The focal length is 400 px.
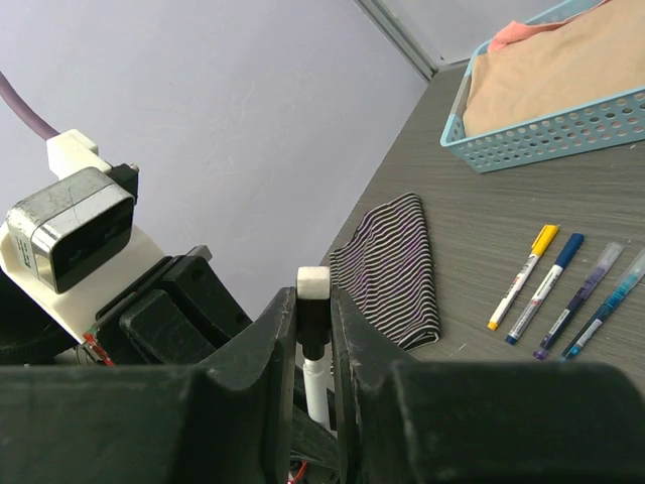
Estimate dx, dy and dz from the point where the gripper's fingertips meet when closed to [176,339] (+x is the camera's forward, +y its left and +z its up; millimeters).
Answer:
(32, 62, -25)

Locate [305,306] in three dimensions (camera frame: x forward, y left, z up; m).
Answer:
(0.140, 0.004, -0.021)

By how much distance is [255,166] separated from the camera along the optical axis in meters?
0.787

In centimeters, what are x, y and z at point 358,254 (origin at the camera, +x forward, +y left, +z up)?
(71.8, -7.4, -1.4)

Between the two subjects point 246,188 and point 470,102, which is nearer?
point 470,102

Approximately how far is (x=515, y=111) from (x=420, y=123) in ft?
1.019

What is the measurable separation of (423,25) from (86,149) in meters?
0.813

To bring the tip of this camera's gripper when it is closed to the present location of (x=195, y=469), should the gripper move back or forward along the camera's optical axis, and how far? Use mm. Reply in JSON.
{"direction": "back", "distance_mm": 110}

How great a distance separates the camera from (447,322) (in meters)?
0.510

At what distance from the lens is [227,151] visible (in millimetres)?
758

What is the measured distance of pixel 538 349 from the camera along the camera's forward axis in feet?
1.312

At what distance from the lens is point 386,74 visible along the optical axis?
2.862 feet

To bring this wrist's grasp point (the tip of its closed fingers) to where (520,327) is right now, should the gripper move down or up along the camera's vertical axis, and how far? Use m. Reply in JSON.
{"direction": "down", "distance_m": 0.069}

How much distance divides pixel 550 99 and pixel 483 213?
6.39 inches

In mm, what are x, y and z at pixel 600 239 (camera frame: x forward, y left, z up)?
(414, -300, 8)

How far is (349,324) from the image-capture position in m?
0.103

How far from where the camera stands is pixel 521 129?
48.2 cm

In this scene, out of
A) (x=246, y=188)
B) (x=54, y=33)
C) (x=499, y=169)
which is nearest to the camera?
(x=499, y=169)

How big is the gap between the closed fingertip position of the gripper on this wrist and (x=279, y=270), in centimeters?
70.6

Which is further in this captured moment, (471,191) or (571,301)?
(471,191)

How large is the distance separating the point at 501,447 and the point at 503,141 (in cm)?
55.6

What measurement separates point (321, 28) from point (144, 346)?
2.585ft

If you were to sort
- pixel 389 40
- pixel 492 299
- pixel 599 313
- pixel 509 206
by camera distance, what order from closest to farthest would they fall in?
pixel 599 313 → pixel 492 299 → pixel 509 206 → pixel 389 40

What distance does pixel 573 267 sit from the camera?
0.421 meters

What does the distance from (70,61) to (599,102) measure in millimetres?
736

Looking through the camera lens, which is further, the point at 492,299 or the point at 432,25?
the point at 432,25

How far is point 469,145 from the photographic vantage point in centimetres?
54.6
